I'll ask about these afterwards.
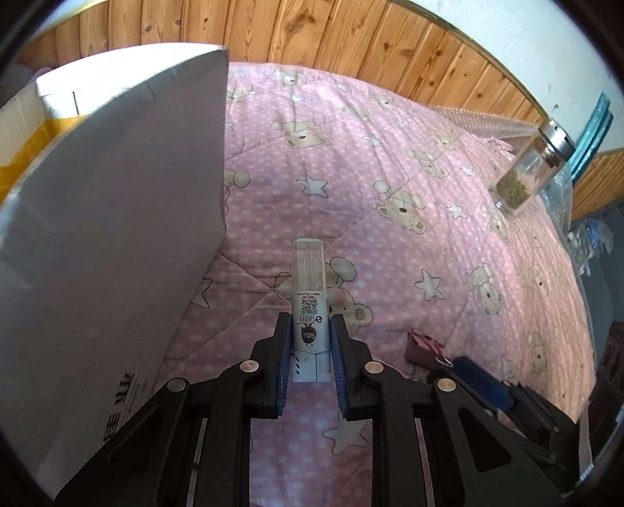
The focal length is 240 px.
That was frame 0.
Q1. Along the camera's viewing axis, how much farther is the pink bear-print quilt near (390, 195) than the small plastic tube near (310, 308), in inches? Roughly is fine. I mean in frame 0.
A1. 4in.

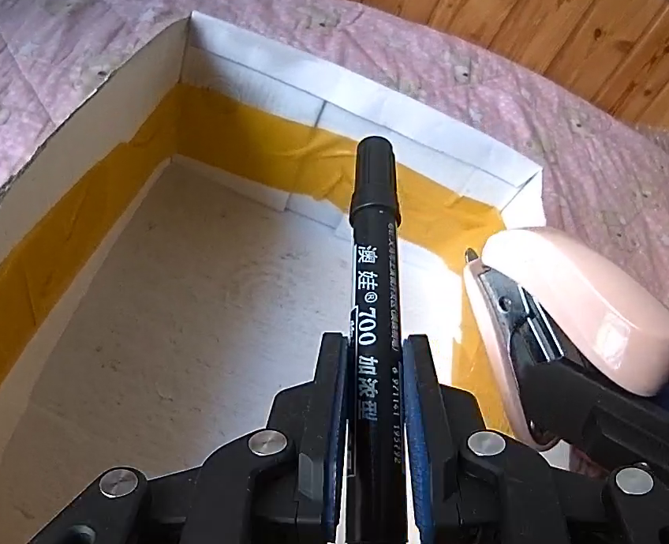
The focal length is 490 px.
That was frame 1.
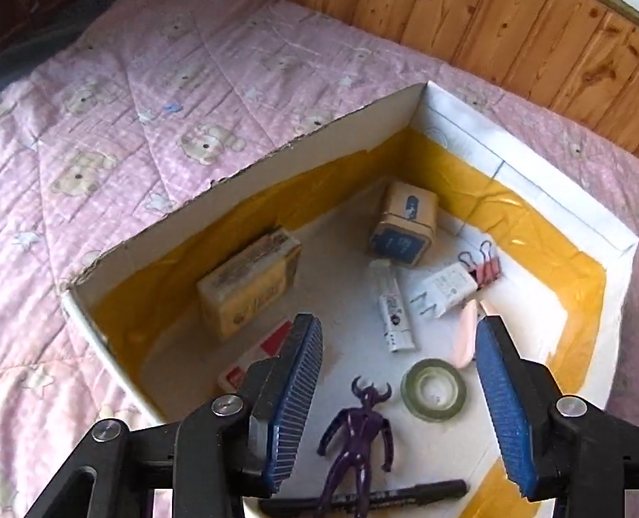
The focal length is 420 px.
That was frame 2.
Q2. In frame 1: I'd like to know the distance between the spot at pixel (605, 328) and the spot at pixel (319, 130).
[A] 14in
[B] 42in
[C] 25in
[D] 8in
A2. D

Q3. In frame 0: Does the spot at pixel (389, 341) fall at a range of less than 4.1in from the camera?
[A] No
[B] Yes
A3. A

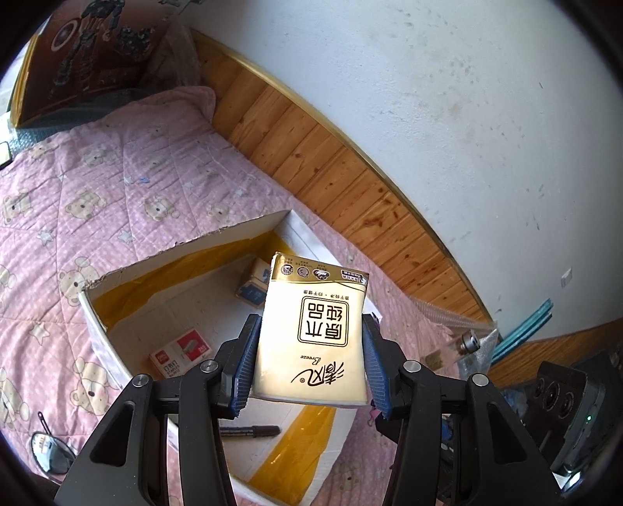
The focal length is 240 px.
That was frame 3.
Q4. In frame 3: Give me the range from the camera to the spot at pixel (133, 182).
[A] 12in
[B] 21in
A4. A

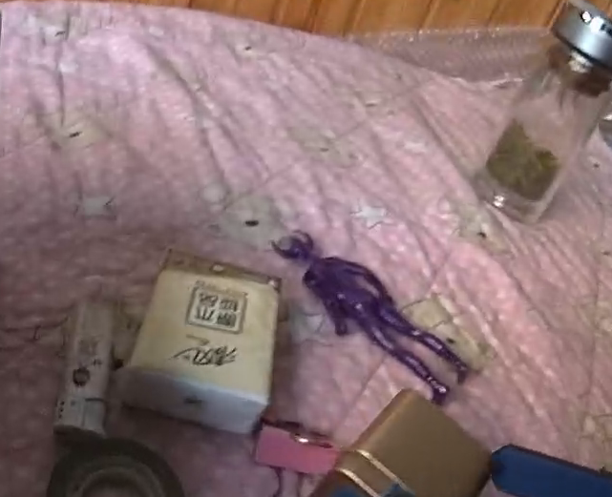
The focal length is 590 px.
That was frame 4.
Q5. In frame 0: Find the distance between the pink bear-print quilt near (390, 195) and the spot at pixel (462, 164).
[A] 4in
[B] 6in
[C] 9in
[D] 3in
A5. C

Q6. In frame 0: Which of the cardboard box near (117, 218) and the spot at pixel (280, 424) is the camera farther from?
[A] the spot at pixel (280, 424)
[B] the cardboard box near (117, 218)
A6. A

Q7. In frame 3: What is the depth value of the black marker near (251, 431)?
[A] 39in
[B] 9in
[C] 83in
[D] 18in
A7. B

